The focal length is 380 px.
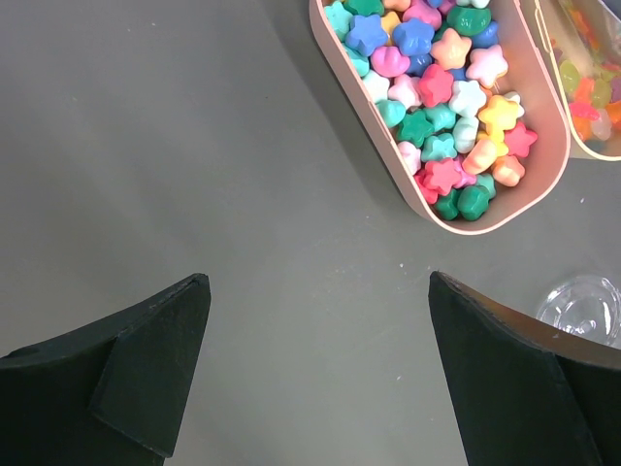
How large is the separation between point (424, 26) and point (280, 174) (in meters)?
0.123

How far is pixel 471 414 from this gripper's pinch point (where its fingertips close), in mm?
69

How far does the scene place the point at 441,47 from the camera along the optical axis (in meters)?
0.221

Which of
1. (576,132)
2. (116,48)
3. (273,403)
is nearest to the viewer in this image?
(116,48)

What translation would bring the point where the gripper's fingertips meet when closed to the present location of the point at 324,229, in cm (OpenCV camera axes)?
(0.5, -2.2, 11.6)

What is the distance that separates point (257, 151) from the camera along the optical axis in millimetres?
248

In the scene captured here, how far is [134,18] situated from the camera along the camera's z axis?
0.222 m

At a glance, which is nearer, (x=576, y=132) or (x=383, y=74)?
(x=383, y=74)

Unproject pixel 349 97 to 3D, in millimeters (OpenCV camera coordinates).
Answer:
(21, -85, 237)

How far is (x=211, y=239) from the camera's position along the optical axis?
0.256 metres

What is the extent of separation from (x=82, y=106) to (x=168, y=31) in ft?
0.226

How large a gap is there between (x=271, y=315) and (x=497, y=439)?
19.8 cm

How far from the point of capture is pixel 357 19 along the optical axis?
215 mm

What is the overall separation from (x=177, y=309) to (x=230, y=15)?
192mm

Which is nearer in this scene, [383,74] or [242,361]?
[383,74]

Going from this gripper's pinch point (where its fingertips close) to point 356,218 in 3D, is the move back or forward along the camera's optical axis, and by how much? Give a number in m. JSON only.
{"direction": "forward", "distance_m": 0.117}

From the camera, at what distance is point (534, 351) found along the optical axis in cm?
7.5

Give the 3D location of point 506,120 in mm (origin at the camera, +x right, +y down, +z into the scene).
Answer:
(120, -70, 235)

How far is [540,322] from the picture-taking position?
0.093 m

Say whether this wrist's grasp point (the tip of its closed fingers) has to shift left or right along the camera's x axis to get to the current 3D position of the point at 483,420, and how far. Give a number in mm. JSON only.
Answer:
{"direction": "right", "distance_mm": 43}

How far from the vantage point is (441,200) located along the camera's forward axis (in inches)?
9.87

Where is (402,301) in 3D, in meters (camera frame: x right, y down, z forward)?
(0.065, 0.051, 0.285)

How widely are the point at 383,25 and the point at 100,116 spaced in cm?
18.0

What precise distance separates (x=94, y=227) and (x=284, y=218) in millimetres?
124

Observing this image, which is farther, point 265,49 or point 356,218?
point 356,218

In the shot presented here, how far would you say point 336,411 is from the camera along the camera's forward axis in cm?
29.8

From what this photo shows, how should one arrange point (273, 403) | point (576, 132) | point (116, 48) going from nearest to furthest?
point (116, 48) < point (576, 132) < point (273, 403)
